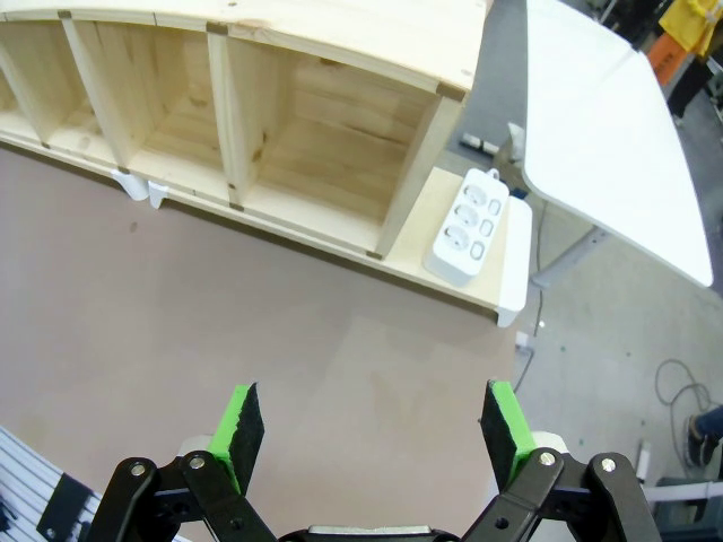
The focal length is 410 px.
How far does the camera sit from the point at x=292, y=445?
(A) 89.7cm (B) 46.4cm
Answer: (B) 46.4cm
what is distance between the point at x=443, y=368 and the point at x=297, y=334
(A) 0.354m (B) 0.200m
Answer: (B) 0.200m
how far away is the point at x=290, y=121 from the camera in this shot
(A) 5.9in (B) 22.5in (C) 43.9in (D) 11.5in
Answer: (B) 22.5in
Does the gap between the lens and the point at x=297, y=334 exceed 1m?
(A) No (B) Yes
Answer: (A) No
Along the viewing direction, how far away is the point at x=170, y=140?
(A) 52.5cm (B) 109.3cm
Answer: (A) 52.5cm
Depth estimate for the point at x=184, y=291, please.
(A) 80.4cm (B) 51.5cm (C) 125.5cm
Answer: (B) 51.5cm
